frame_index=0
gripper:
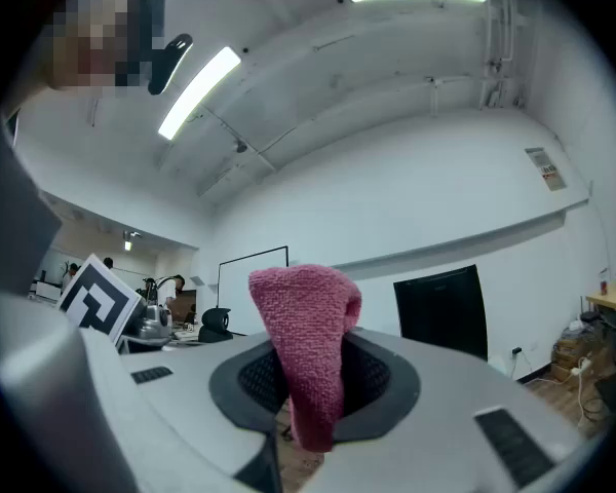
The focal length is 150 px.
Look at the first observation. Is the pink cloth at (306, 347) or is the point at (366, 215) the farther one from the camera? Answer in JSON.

{"estimate": "point at (366, 215)"}

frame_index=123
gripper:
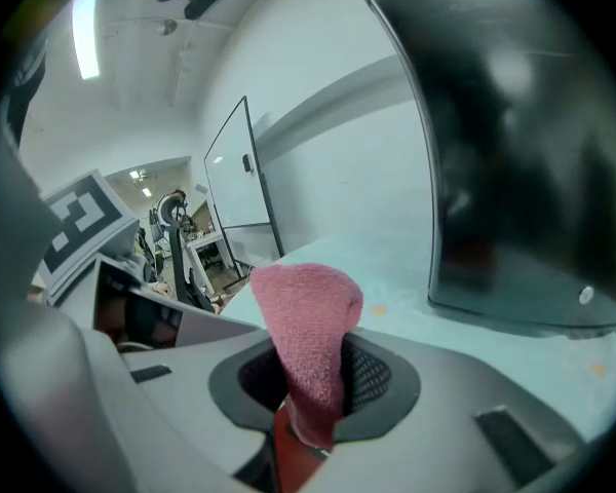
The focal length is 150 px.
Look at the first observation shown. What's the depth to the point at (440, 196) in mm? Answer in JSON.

{"estimate_mm": 985}

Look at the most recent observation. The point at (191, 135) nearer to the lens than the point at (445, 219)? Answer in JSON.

{"estimate": false}

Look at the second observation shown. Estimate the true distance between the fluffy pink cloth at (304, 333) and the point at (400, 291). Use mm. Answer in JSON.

{"estimate_mm": 250}

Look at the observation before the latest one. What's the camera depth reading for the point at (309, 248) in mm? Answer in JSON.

{"estimate_mm": 1477}

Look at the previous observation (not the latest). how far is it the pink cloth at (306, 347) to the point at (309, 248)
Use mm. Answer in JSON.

{"estimate_mm": 1408}

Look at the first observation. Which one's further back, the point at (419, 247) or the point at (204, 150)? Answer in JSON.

{"estimate": "point at (204, 150)"}

